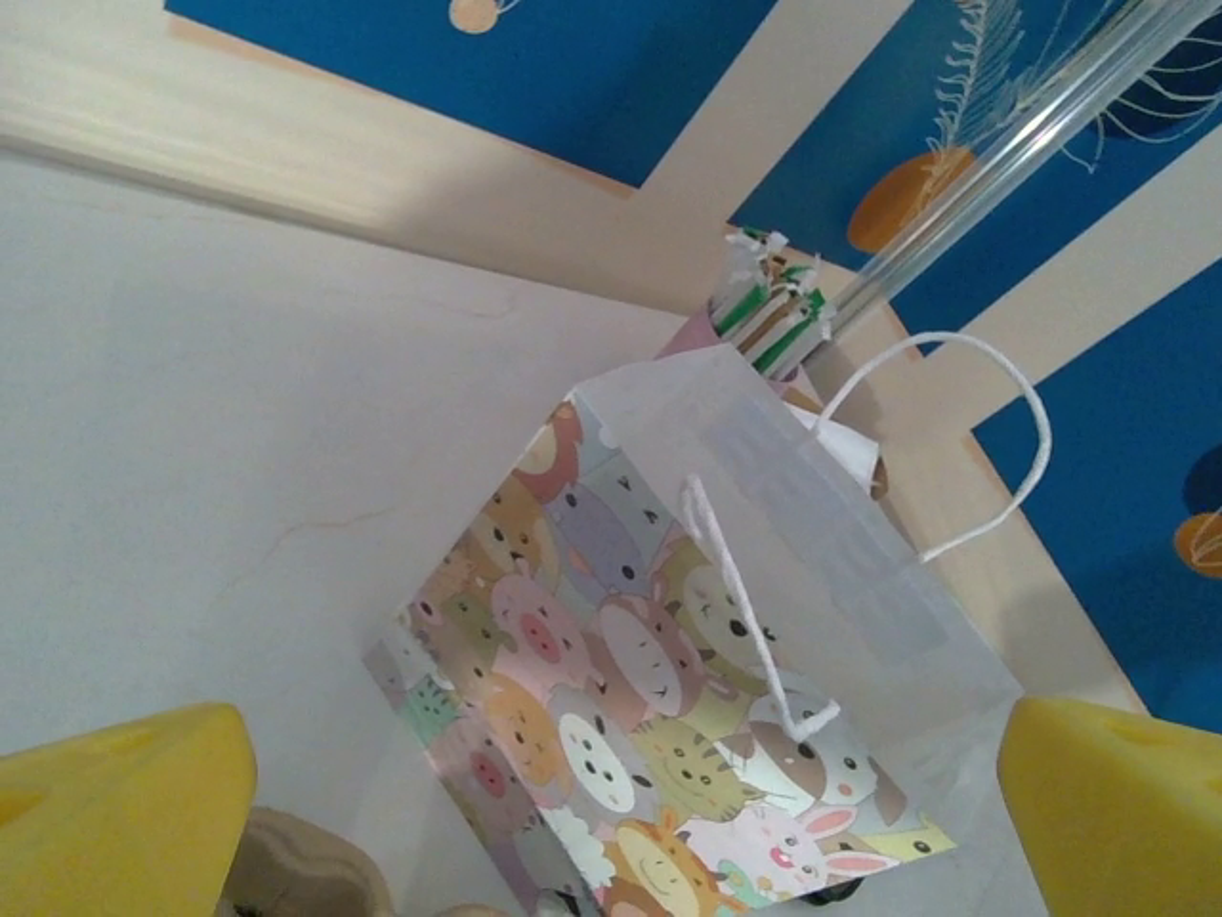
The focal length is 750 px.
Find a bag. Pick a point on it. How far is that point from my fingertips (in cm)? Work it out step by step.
Where the fingertips would meet: at (624, 737), depth ≈ 9.4 cm
Bag: at (575, 669), depth ≈ 33.7 cm
Ahead = object depth − fingertip depth = 33.7 − 9.4 = 24.3 cm
Right of the fingertips ≈ -1.8 cm
Down from the fingertips ≈ 6.0 cm
Total distance = √(ahead² + right² + down²) = √(24.3² + (-1.8)² + 6.0²) = 25.1 cm
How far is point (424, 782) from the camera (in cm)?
43.3
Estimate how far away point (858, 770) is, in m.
0.262
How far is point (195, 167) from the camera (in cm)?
59.2
